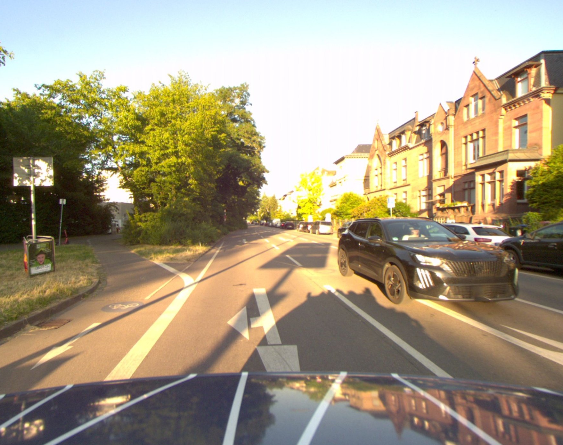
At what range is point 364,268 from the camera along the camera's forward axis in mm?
6428

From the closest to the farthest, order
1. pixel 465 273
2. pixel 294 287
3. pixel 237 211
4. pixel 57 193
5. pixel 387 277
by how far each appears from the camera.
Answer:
1. pixel 465 273
2. pixel 387 277
3. pixel 294 287
4. pixel 57 193
5. pixel 237 211

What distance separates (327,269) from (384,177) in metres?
36.2

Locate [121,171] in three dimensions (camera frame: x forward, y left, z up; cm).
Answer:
(1928, 1132, 356)

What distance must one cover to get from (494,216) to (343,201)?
21.5 metres

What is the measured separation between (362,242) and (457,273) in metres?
2.36

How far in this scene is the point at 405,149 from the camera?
126 ft

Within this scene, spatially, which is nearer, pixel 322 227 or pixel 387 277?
pixel 387 277

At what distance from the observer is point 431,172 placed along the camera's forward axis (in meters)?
33.7

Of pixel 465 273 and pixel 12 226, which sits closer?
pixel 465 273

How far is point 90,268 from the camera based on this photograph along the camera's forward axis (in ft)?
30.0

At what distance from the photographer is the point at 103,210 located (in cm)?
3259

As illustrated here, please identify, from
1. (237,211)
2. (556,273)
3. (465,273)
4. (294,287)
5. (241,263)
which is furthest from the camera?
(237,211)

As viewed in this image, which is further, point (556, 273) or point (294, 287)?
point (556, 273)

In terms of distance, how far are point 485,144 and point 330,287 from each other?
2602cm

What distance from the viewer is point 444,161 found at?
32.2 metres

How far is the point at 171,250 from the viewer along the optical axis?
15.0 metres

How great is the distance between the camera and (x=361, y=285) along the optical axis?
7517 mm

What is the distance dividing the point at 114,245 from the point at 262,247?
34.0 feet

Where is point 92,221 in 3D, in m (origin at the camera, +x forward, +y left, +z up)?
(29.73, 20.96, 0.14)

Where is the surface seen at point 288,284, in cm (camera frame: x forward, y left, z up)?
(771, -13, -162)

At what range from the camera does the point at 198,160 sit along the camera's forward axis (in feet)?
61.6

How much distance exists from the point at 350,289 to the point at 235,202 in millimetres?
52241
